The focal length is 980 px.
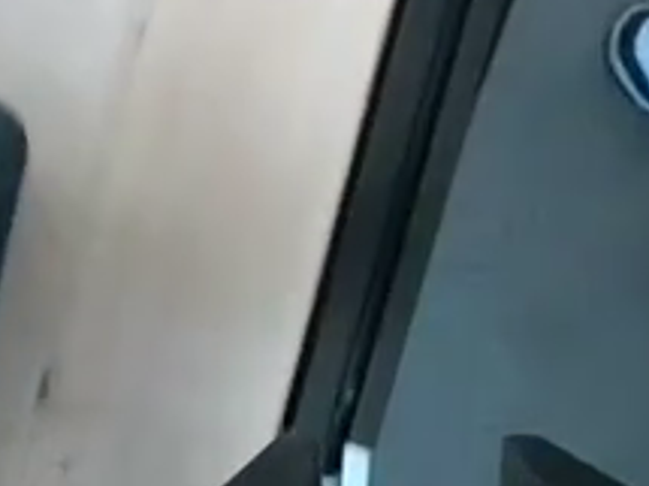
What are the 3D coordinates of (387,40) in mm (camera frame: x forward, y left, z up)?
(212, -13, 43)

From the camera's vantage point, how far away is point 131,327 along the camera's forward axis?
0.209 metres

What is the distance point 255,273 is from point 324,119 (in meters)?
0.036

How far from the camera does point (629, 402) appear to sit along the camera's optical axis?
3.696 ft

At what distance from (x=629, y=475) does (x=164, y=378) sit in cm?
103.6

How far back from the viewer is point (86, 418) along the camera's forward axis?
0.690 feet

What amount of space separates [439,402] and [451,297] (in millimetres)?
121

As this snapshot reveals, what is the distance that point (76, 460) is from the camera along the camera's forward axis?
8.31 inches

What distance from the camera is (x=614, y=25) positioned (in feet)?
3.516

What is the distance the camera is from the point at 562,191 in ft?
3.560

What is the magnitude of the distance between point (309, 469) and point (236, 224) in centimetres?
12.3

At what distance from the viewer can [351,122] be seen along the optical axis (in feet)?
0.691

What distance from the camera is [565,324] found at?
3.624 ft

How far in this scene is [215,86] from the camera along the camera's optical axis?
0.675 feet

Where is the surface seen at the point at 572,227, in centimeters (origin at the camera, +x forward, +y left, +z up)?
(109.2, -27.4, 1.6)

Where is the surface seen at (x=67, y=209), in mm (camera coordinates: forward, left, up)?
(205, 54, 7)

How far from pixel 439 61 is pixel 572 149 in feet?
2.965

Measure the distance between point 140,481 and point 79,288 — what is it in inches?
1.78
